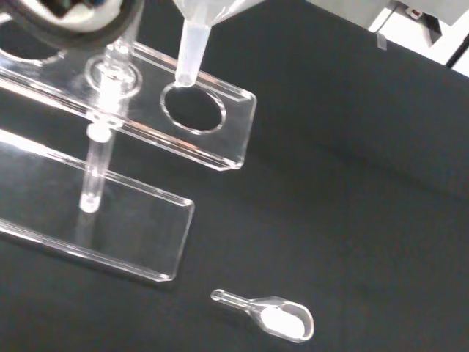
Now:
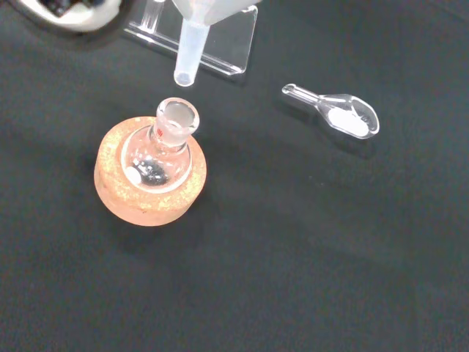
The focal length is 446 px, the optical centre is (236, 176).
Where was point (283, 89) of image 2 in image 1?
[212, 295]
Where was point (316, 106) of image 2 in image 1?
[247, 311]
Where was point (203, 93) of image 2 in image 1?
[126, 309]
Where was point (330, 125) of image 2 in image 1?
[263, 330]
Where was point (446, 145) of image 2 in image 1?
[391, 334]
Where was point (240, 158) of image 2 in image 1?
out of view
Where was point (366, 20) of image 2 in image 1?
[310, 196]
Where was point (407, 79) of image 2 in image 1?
[351, 259]
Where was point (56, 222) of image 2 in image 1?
out of view
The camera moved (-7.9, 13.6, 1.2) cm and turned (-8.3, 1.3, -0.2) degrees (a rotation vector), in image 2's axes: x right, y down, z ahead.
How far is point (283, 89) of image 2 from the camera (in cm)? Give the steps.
In image 1: (212, 295)
Lens distortion: small
Without the rotation = (212, 295) rotated by (8.3, -1.3, 0.2) degrees = (202, 228)
Disparity in y = 228 - 89 = 139 px
Pixels from centre = 228 - 176 = 52 px
Depth = (focal length * move down - pixels from centre * move ahead) / disparity = (446 * 13.6 - 52 * 1.2) / 139 = (6065.6 - 62.4) / 139 = 6003.2 / 139 = 43.2 cm
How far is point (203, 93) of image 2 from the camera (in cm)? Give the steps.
In image 1: (126, 309)
Lens distortion: small
Without the rotation = (126, 309) rotated by (8.3, -1.3, 0.2) degrees = (119, 241)
Disparity in y = 241 - 93 = 148 px
Pixels from centre = 241 - 176 = 65 px
Depth = (focal length * move down - pixels from centre * move ahead) / disparity = (446 * 13.6 - 65 * 1.2) / 148 = (6065.6 - 78) / 148 = 5987.6 / 148 = 40.5 cm
